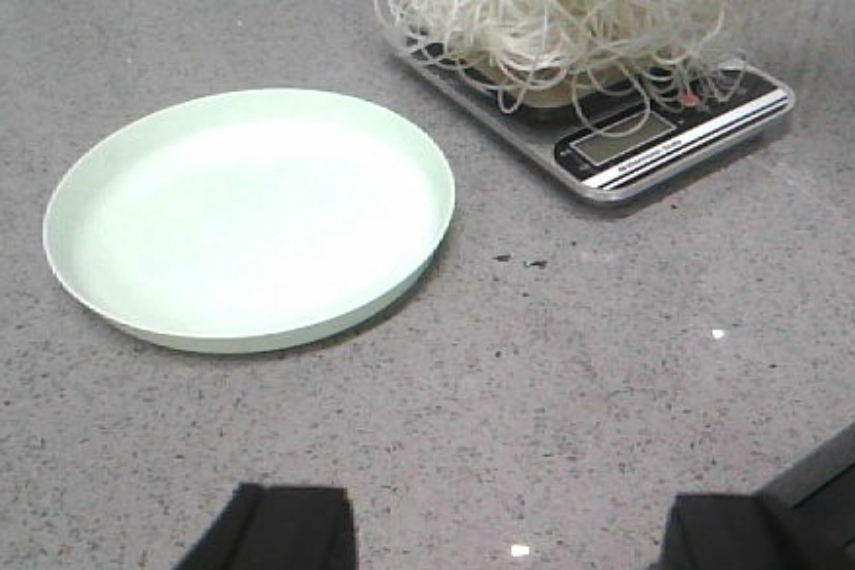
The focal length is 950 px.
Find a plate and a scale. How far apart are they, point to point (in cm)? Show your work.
Plate: at (260, 219), depth ≈ 45.7 cm
Scale: at (611, 161), depth ≈ 46.6 cm
Difference across the image ≈ 17.1 cm
Depth difference = 46.6 - 45.7 = 0.9 cm
Total distance = √(difference across the image² + depth difference²) = √(17.1² + 0.9²) = 17.1 cm
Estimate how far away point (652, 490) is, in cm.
35.6
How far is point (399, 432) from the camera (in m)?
0.37
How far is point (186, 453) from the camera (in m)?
0.36
